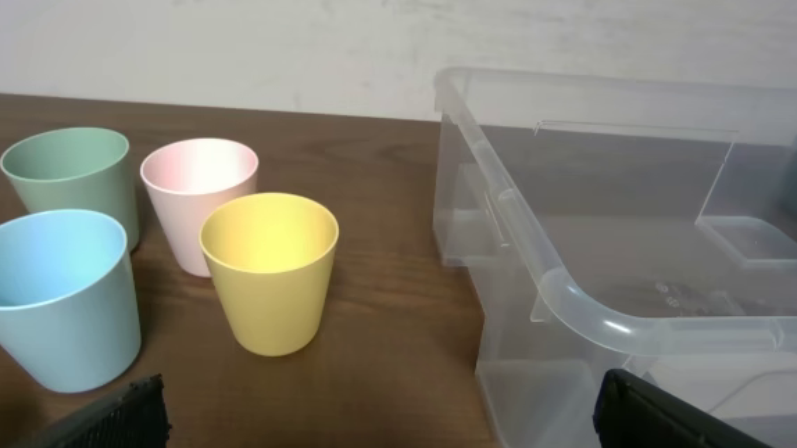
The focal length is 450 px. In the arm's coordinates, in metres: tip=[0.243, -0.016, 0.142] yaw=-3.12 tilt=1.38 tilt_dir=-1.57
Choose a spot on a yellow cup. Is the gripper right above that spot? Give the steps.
Yellow cup: at (268, 235)
Spot straight below the gripper: below the image
Offset right in the image ~ -0.058 m
Offset up in the image ~ 0.182 m
Image right, in the arm's axes = (cos(yaw), sin(yaw)) = (cos(-3.12), sin(-3.12)) = (-1.000, -0.022)
Image up, in the arm's axes = (-sin(yaw), cos(yaw)) = (0.022, -1.000)
Move = offset right * image right + offset up * image up = -0.058 * (-1.000, -0.022) + 0.182 * (0.022, -1.000) = (0.062, -0.181) m
Target = tip + move = (0.243, -0.016) + (0.062, -0.181) = (0.305, -0.197) m
Distance to move = sqrt(0.062**2 + (-0.181)**2) = 0.191 m
Lined up (within 0.02 m)? 0.191 >= 0.02, so no
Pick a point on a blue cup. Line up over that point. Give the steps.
Blue cup: at (40, 282)
Spot straight below the gripper: below the image
Offset right in the image ~ -0.185 m
Offset up in the image ~ 0.138 m
Image right, in the arm's axes = (cos(yaw), sin(yaw)) = (cos(-3.12), sin(-3.12)) = (-1.000, -0.022)
Image up, in the arm's axes = (-sin(yaw), cos(yaw)) = (0.022, -1.000)
Move = offset right * image right + offset up * image up = -0.185 * (-1.000, -0.022) + 0.138 * (0.022, -1.000) = (0.188, -0.134) m
Target = tip + move = (0.243, -0.016) + (0.188, -0.134) = (0.431, -0.150) m
Distance to move = sqrt(0.188**2 + (-0.134)**2) = 0.231 m
Already lined up (within 0.02 m)? 0.231 >= 0.02, so no
